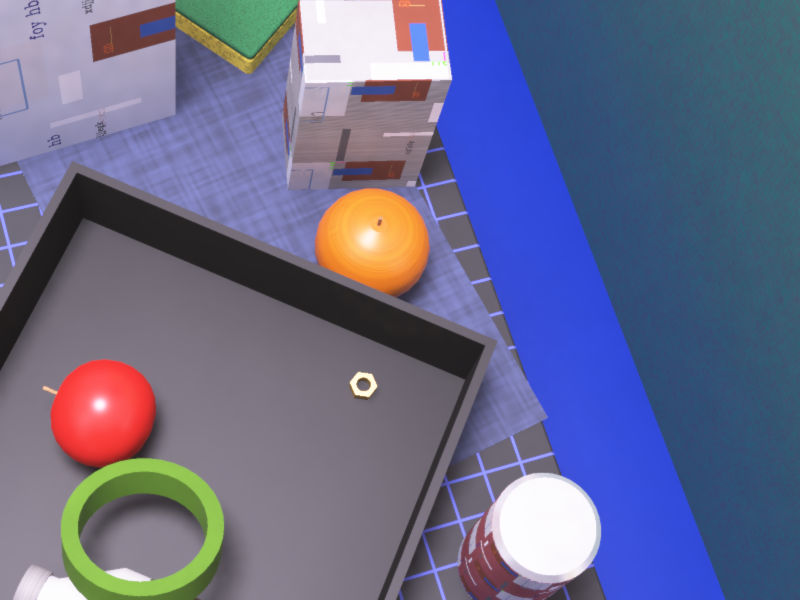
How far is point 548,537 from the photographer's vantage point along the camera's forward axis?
2.817 ft

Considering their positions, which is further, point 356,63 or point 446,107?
point 446,107

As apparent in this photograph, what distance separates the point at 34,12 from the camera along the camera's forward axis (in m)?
0.869

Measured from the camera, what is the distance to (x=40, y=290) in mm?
984

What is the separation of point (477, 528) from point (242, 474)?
0.540 feet

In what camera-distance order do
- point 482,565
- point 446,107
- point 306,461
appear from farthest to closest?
point 446,107
point 306,461
point 482,565

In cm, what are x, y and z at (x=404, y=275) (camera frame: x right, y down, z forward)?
(0.3, -1.6, 97.9)

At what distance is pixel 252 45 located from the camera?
41.57 inches

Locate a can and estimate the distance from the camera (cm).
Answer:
(530, 540), 85.6 cm

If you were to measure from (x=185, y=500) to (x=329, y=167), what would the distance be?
25.9cm

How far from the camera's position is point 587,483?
165.5 cm

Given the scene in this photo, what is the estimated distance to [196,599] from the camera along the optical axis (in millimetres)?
886

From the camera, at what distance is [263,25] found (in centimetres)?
106.3

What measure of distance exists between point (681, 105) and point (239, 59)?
54.5cm

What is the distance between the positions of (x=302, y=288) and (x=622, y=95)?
695 millimetres

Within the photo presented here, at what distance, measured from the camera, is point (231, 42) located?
1054 millimetres

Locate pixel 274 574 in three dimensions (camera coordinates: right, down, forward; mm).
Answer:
(-81, 177, 946)

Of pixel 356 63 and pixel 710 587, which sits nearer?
pixel 356 63
